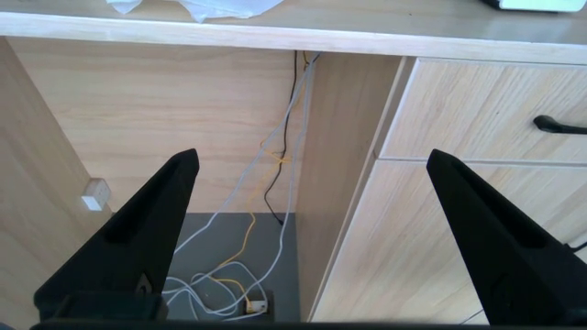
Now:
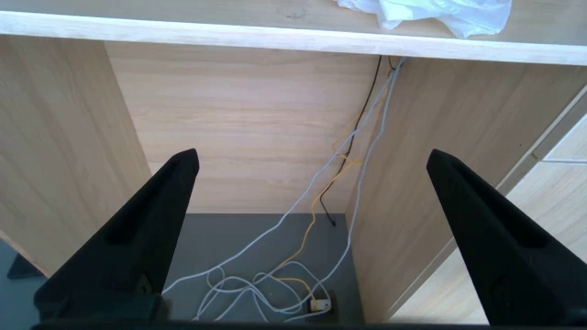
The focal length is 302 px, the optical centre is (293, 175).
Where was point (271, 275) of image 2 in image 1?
[210, 276]
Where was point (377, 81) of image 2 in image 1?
[297, 75]
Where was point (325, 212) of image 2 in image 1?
[270, 211]
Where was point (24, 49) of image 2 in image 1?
out of view
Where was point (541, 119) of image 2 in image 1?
[377, 113]
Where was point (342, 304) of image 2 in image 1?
[279, 305]
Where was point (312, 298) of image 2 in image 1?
[246, 299]
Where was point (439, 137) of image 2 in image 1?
[333, 134]
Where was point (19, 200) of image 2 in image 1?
out of view
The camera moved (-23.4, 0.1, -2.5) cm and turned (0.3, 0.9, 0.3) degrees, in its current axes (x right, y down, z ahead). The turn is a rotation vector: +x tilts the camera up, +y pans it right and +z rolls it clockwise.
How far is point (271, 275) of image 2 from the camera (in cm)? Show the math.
Match in image 1: (210, 276)
Lens distortion: small
With the camera's turn undone = (210, 276) rotated by (-0.3, -0.9, -0.3) degrees = (205, 279)
Parallax in x = 205 - 271 = -66 px
Pixels from centre = 205 - 293 = -88 px
Depth = (focal length * move right - pixels from centre * move ahead) / parallax = (302 * (-23.4) - (-88) * (-2.5)) / (-66) = (-7066.8 - 220) / (-66) = -7286.8 / (-66) = 110.4 cm
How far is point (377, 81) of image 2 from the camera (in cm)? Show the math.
Match in image 1: (297, 75)
Lens distortion: small
With the camera's turn undone = (297, 75) rotated by (-0.3, -0.9, -0.3) degrees = (292, 77)
Parallax in x = 292 - 377 = -85 px
Pixels from centre = 292 - 293 = -1 px
Depth = (focal length * move right - pixels from centre * move ahead) / parallax = (302 * (-23.4) - (-1) * (-2.5)) / (-85) = (-7066.8 - 2.5) / (-85) = -7069.3 / (-85) = 83.2 cm
